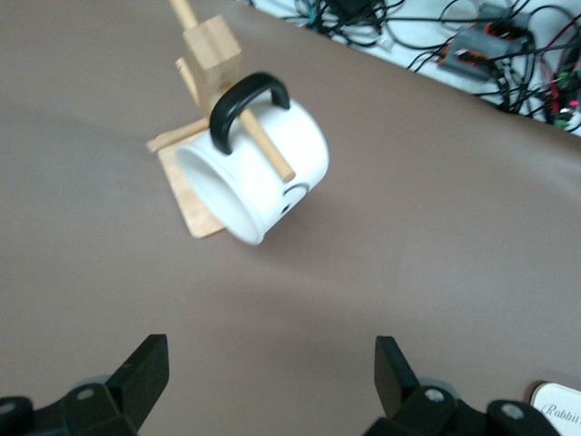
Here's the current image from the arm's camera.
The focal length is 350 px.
distance camera the white cup
Answer in centimetres. Tell me briefly. Answer: About 24.8 centimetres.
Compute the distance between the fingertips and the black loop handle. Answer in centimetres. Tell me briefly. Answer: It measures 16.0 centimetres.
left shift needed to align gripper with the white cup? Answer: yes
